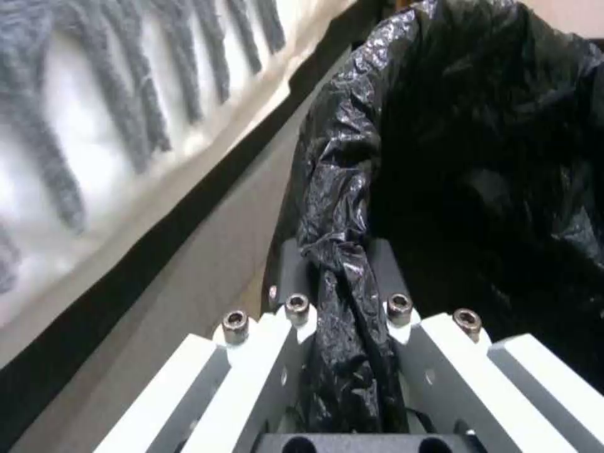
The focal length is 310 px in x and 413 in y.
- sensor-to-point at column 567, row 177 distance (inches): 7.0
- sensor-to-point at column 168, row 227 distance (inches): 14.3
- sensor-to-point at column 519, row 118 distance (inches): 6.7
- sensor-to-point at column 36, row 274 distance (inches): 7.9
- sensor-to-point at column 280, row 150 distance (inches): 23.9
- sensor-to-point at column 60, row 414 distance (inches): 11.9
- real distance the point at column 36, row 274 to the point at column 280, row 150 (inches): 17.6
